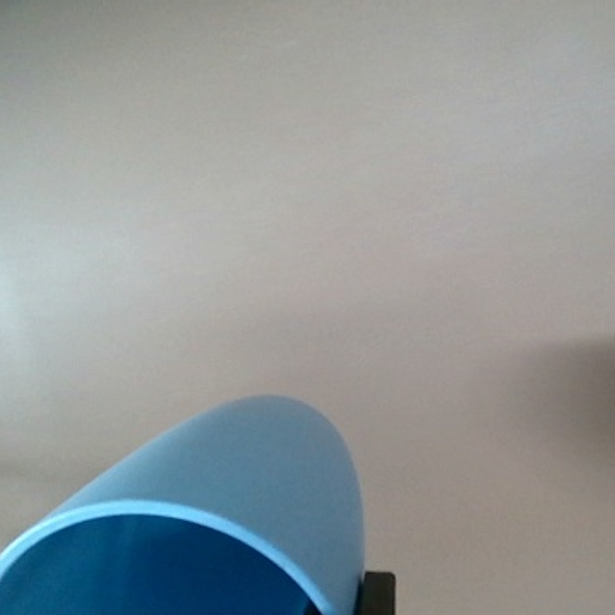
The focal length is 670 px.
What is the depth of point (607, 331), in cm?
33.1
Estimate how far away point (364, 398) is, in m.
0.43
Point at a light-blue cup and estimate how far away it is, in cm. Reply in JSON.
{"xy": [196, 552], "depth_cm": 20.0}
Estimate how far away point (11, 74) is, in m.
0.52
